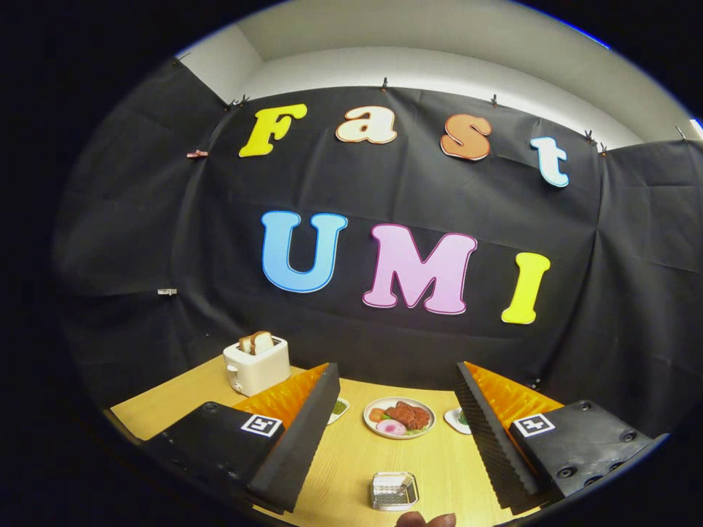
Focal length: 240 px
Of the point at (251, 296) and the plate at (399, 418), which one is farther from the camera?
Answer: the point at (251, 296)
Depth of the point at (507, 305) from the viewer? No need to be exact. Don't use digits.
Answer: seven hundred one millimetres
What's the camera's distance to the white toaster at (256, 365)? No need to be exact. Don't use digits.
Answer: five hundred eighty-eight millimetres
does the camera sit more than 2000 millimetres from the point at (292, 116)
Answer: no
